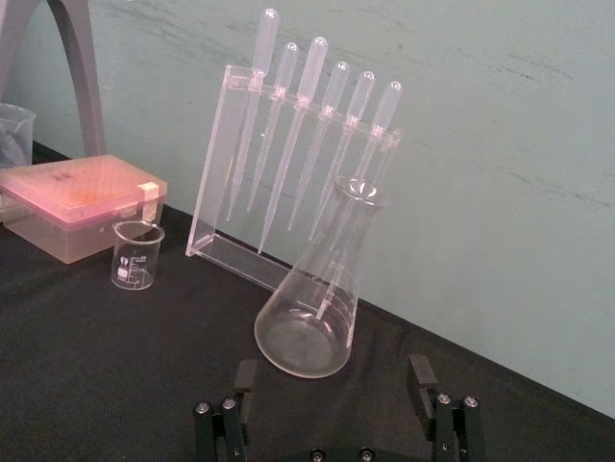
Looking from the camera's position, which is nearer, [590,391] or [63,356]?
[63,356]

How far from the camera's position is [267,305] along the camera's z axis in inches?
12.82

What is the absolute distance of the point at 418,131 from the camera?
0.59m

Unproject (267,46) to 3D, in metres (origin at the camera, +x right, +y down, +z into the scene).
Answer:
(-0.037, -0.161, 0.319)

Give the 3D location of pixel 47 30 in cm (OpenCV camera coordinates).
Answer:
(-52.8, -41.4, 75.1)

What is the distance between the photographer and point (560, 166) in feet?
1.75

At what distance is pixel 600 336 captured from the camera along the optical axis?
0.59 meters

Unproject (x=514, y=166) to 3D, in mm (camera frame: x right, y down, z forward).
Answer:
(299, -103, 554)

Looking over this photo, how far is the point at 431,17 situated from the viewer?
1.745 feet

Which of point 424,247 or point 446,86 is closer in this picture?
point 446,86

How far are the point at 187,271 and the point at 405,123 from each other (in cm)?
40.6

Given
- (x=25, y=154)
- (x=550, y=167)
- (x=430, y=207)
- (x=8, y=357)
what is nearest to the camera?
(x=8, y=357)

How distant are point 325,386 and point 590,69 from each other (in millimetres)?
521

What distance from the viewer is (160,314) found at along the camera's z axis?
0.31m

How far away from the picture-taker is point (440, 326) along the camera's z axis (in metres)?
0.68

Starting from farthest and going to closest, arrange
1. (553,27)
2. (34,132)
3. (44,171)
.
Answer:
1. (34,132)
2. (553,27)
3. (44,171)

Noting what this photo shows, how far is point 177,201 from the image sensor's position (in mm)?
797

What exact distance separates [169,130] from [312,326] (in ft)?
1.90

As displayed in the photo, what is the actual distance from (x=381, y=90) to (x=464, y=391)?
442 millimetres

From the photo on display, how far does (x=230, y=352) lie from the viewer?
29.8 centimetres

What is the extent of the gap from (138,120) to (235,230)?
304mm

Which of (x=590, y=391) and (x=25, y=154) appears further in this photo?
(x=590, y=391)

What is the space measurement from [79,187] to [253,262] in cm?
17.8
